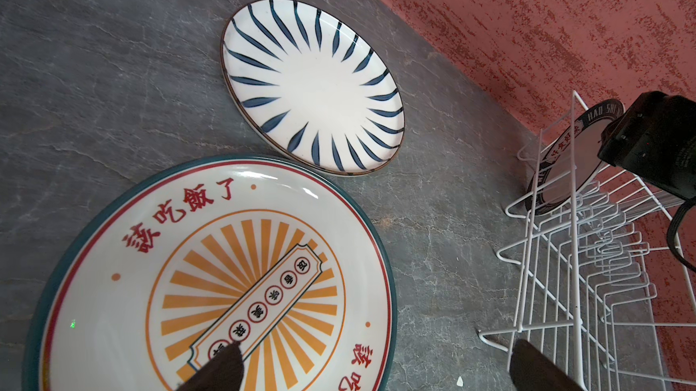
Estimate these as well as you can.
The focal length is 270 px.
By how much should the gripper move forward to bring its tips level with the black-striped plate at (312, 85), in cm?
25.3
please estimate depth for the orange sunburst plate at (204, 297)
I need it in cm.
17.3
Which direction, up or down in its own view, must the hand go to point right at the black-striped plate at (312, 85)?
up
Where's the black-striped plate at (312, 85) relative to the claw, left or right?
left
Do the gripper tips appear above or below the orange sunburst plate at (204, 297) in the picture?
below
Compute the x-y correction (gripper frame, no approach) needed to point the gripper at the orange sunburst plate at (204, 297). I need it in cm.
left by 10.8 / down by 4.0
